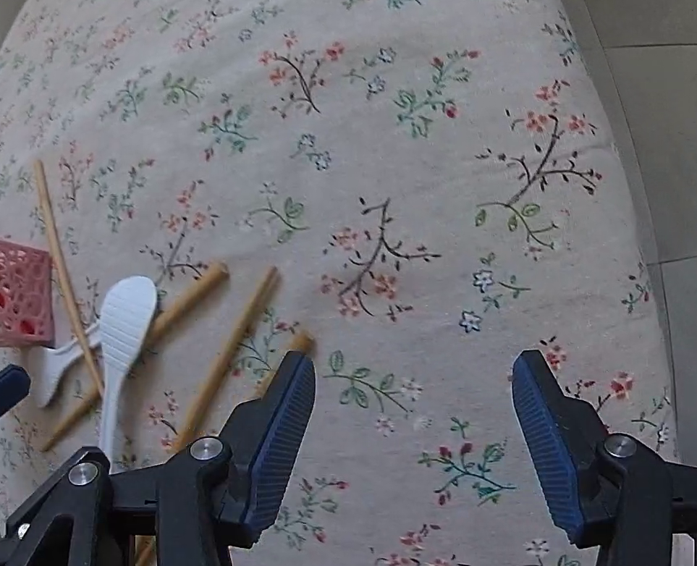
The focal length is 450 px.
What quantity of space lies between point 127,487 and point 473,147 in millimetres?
185

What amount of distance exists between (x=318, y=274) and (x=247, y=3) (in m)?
0.198

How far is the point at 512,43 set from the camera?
0.186 m

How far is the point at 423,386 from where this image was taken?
7.49 inches

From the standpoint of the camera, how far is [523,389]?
0.355 ft

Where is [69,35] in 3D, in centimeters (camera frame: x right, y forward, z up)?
(-30.9, 34.7, 24.6)

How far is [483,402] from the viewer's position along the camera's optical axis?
0.591ft

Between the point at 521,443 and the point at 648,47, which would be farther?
the point at 648,47

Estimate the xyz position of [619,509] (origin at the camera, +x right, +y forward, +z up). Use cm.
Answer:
(4.4, 5.8, -4.0)

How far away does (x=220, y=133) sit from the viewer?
244 millimetres

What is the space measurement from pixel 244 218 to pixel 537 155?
5.88 inches

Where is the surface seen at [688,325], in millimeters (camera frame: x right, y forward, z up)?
(395, 409, -59)

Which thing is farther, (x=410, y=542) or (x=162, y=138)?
(x=162, y=138)

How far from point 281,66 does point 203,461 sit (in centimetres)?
22.0

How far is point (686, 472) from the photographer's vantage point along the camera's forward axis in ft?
0.210

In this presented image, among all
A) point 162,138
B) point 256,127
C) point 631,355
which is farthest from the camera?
point 162,138

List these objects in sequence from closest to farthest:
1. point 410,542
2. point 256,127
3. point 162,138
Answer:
point 410,542 < point 256,127 < point 162,138

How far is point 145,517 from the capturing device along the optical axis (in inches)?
2.83

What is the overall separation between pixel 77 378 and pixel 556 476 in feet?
1.008

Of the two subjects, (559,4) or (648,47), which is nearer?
(559,4)

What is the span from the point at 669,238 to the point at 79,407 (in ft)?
1.995

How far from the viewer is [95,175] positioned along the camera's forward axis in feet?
0.926

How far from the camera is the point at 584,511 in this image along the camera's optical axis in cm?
6.3
